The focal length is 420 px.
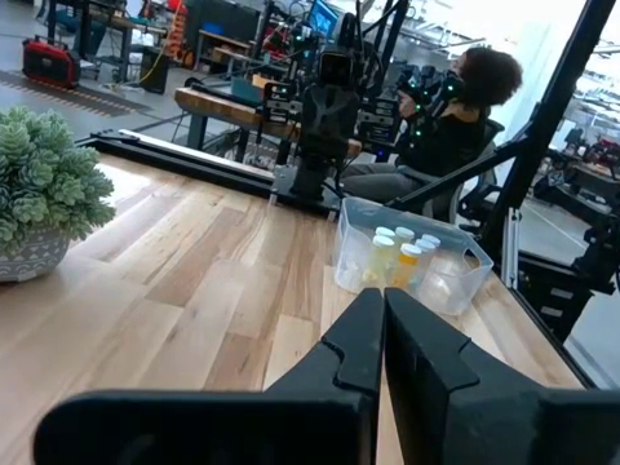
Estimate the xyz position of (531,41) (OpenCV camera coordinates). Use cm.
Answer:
(212.1, -182.9, 381.1)

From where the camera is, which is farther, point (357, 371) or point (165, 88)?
point (165, 88)

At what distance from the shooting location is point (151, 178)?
0.698 metres

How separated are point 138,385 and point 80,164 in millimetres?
185

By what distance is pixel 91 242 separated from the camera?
471 mm

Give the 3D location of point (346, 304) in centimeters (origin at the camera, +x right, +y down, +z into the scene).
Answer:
(4.4, 8.4, 49.0)

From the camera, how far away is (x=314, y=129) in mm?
650

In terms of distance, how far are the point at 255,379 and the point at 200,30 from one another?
5111mm

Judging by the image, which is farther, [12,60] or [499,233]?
[12,60]

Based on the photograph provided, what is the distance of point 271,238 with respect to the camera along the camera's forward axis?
0.607m

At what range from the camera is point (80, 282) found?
402 mm

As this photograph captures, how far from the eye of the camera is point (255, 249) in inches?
21.95

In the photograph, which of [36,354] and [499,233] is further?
[499,233]

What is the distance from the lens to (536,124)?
67.9cm

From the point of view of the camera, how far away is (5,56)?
4.768m

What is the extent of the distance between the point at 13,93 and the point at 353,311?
462.1 centimetres

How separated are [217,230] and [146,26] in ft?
16.532

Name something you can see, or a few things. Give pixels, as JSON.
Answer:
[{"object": "person", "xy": [466, 103]}]
